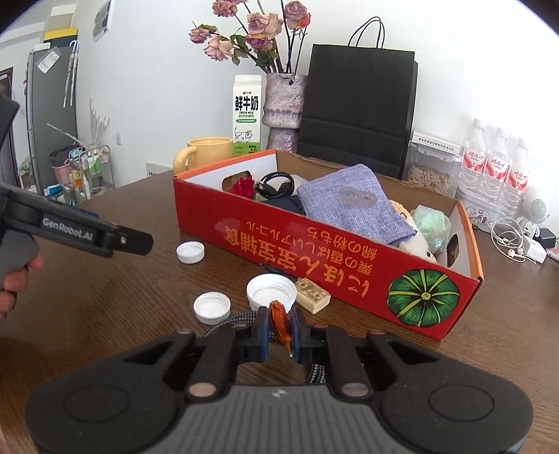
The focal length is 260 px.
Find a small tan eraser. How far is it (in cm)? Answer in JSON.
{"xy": [313, 298], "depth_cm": 21.5}
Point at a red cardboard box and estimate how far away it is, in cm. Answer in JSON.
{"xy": [422, 295], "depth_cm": 18.1}
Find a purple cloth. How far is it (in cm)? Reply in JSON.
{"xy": [348, 199], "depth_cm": 27.6}
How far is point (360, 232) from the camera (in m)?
0.249
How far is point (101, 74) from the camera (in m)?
1.211
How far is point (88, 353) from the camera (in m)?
0.153
